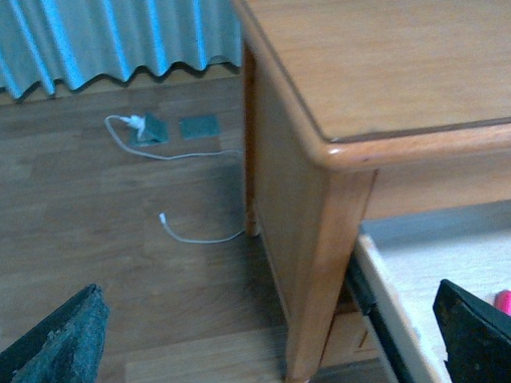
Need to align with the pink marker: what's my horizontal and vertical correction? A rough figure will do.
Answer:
273 millimeters to the right, then 203 millimeters down
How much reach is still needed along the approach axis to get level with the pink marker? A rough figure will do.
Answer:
227 millimeters
